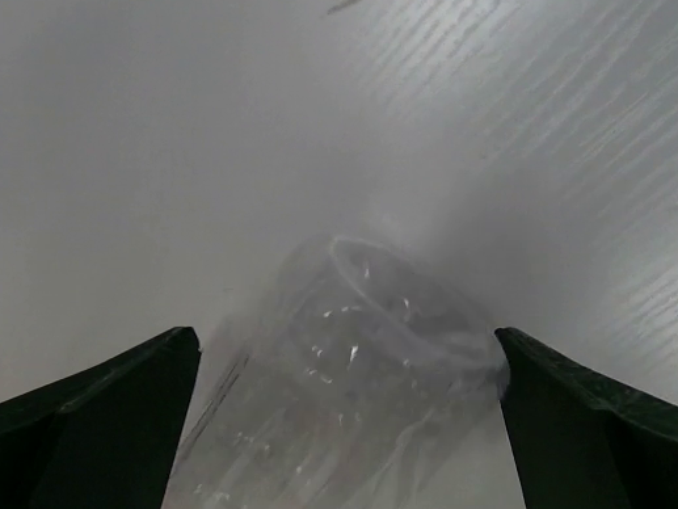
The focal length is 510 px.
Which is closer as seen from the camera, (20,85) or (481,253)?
(481,253)

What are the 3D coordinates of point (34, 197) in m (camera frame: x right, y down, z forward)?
(-0.101, -0.019, 0.174)

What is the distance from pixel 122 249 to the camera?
170 mm

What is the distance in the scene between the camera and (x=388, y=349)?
0.147 m

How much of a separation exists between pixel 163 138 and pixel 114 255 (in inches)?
1.69

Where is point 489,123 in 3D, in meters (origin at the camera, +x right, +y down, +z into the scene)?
(0.040, -0.034, 0.134)

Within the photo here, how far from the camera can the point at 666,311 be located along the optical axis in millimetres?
133

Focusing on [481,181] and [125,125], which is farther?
[125,125]

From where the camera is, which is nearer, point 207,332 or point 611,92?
point 611,92

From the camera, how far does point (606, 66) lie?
0.125 m

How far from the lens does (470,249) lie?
14.3cm

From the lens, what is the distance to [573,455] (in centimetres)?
9.1

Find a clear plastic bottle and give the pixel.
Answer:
(333, 432)

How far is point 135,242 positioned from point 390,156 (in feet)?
0.284

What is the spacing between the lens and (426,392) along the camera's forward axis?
14.9cm

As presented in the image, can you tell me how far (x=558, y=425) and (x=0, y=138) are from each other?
185mm

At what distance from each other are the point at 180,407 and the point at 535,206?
0.110m

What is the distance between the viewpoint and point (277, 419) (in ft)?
0.526
